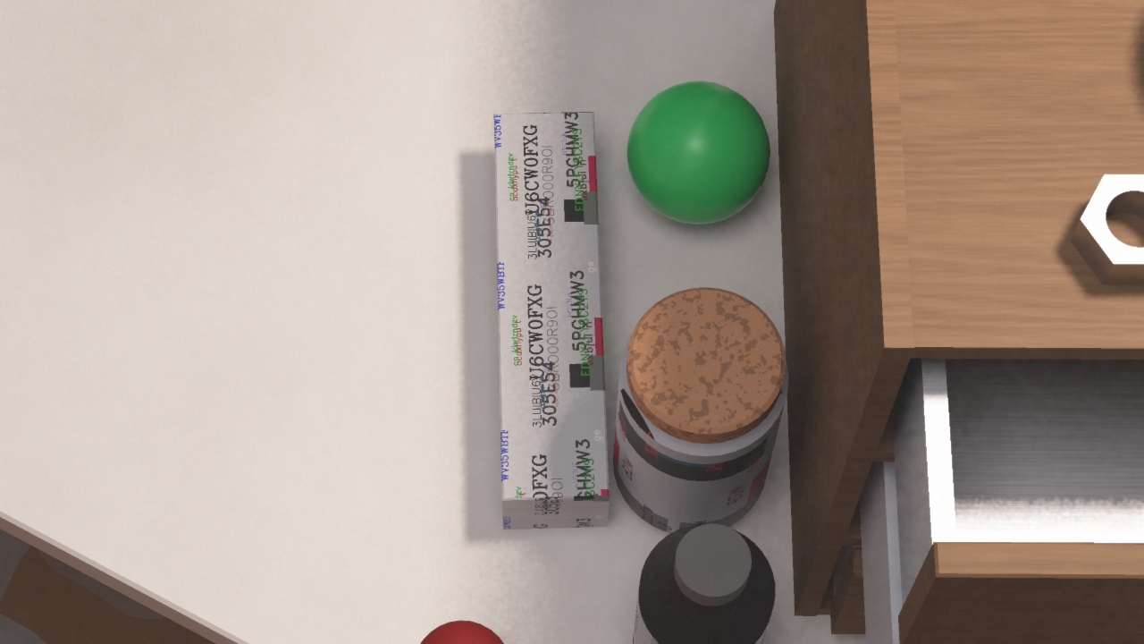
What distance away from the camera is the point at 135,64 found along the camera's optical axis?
1.176m

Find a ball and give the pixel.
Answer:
[698, 152]

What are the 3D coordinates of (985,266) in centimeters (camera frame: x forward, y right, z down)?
(79.6, 13.7, -1.8)

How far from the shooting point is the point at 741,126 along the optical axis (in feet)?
3.596

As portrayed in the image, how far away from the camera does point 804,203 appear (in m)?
1.037

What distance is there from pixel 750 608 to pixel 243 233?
0.326m

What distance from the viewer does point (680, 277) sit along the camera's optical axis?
1134 mm

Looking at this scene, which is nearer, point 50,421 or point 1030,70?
point 1030,70

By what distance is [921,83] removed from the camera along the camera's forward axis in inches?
32.40

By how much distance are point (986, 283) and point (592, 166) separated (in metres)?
0.345

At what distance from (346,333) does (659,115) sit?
0.177 m

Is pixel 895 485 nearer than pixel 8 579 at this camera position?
Yes

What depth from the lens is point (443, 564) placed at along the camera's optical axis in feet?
3.534

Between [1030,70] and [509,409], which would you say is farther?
[509,409]

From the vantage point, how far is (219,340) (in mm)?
1119

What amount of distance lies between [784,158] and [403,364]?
20.3 cm

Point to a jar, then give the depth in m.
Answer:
(698,409), 0.968 m

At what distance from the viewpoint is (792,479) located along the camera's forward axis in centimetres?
108.4

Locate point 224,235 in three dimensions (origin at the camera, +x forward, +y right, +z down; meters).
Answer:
(1.140, -0.164, -0.041)
